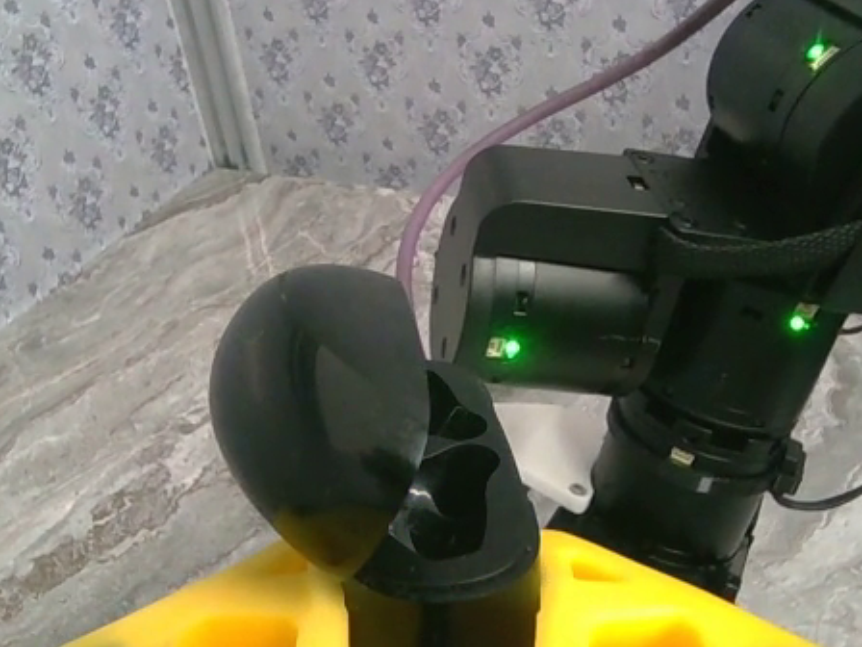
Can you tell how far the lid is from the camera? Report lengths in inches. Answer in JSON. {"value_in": 3}
